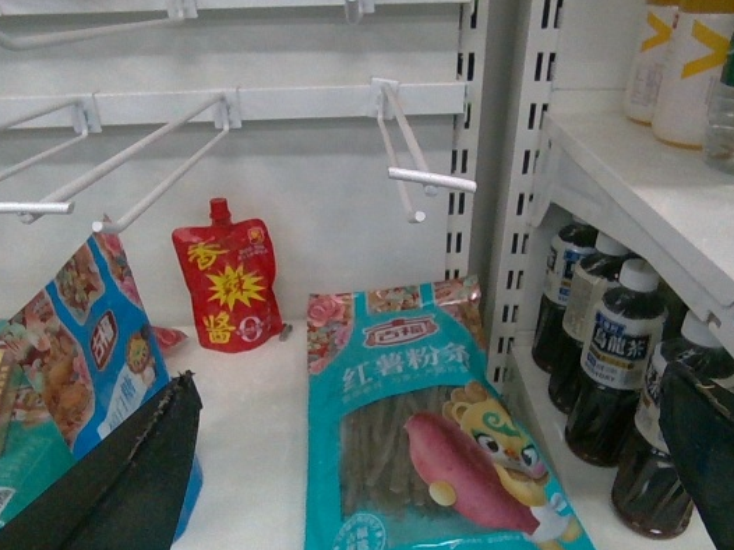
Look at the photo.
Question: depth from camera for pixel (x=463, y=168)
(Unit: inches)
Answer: I'd estimate 24in.

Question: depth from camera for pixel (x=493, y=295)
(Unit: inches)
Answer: I'd estimate 28in.

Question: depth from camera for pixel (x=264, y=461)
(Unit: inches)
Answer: I'd estimate 19in.

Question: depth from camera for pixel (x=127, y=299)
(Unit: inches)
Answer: I'd estimate 16in.

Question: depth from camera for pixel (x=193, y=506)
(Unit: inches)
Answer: I'd estimate 18in.

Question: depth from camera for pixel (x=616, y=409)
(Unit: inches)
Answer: I'd estimate 20in.

